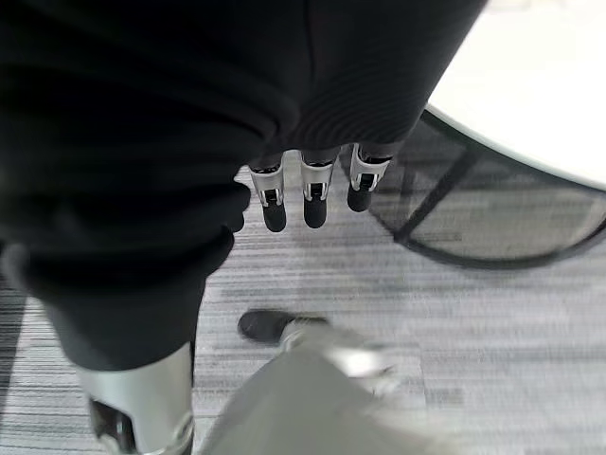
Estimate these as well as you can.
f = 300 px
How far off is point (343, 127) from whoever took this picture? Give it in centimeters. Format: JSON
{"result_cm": 8.8}

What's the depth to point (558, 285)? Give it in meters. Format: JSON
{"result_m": 0.580}

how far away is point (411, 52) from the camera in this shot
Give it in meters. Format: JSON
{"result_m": 0.064}

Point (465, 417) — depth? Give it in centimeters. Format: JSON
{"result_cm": 56.3}

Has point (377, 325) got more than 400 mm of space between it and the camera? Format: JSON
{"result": true}

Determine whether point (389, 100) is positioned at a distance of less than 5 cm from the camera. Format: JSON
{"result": false}

